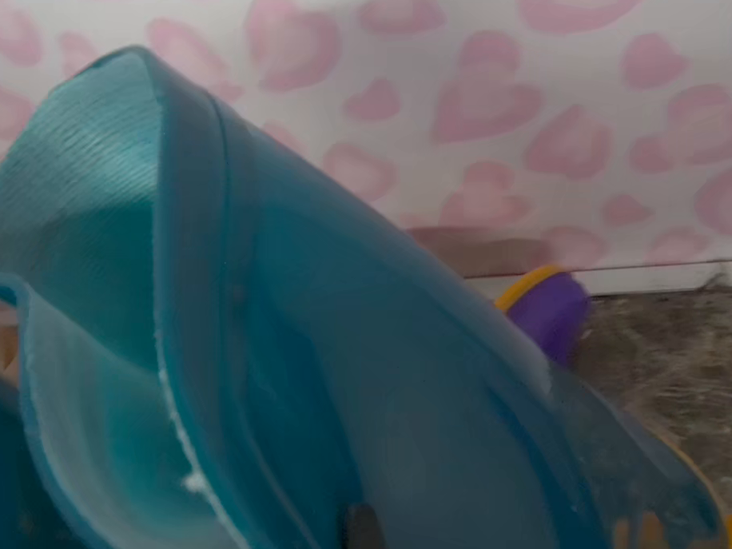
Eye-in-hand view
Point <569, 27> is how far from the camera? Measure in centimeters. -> 28.2 centimeters
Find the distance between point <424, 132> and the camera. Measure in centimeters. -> 35.0 centimeters
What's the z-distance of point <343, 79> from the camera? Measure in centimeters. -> 31.8 centimeters
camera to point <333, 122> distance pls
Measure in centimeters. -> 34.8 centimeters
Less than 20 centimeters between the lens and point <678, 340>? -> Nope
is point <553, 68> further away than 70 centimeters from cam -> Nope
